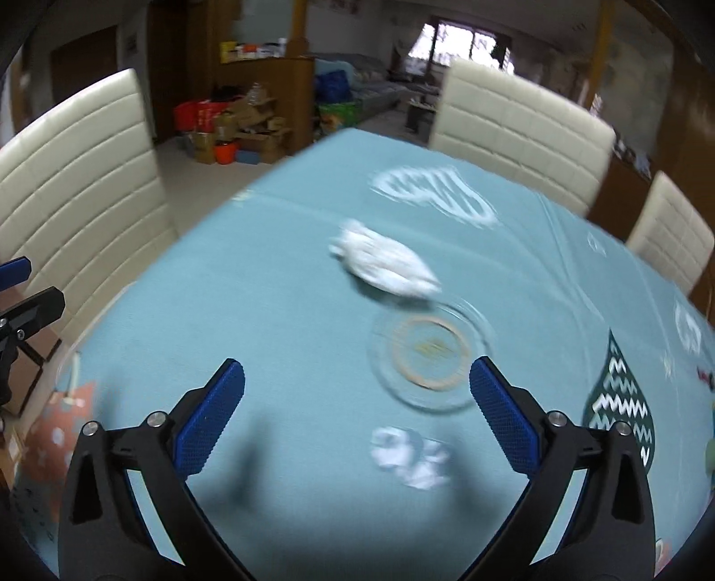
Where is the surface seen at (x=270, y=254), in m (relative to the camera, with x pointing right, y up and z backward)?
(-0.073, 0.027, -0.222)

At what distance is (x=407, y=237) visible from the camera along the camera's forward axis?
25.4 centimetres

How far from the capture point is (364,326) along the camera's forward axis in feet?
0.612

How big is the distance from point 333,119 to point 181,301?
244.7 cm

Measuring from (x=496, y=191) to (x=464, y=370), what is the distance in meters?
0.309

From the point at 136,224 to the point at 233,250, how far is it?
0.411 m

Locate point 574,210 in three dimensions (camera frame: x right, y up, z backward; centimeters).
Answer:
(48.0, 16.8, -44.9)

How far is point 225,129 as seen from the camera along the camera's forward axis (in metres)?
1.739

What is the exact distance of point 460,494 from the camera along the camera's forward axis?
0.380 feet

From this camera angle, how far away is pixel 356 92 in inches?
96.58

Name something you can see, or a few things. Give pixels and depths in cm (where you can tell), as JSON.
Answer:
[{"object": "teal tablecloth", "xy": [268, 304], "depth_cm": 19.0}, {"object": "crumpled white tissue", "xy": [383, 260], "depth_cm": 19.4}, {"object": "clear glass dish", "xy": [429, 356]}, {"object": "smaller crumpled white paper", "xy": [409, 456], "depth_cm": 13.2}]

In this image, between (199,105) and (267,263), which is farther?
(199,105)

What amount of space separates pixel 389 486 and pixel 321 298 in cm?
13.4

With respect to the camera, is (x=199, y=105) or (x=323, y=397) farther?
(x=199, y=105)

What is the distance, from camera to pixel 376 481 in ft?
0.397

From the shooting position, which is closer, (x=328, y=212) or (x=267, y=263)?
(x=267, y=263)

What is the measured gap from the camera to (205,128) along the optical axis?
1.733m

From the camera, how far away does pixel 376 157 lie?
0.374m
